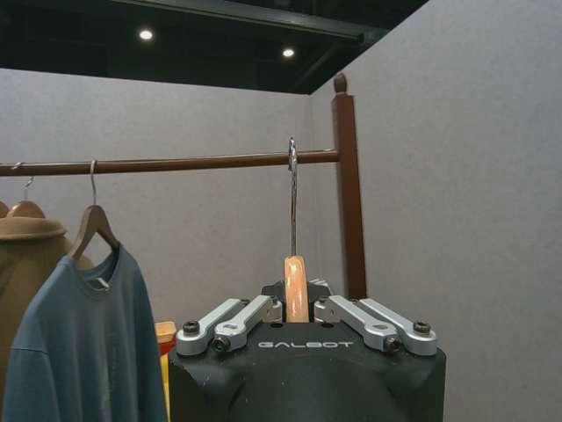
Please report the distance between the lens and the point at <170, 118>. 1.41 m
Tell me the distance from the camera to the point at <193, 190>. 1.43 m
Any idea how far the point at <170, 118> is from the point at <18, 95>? 0.53 m
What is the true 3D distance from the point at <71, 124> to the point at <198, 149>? 0.47 m
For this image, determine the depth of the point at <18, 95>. 1.24 m
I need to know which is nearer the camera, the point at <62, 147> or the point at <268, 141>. the point at <62, 147>
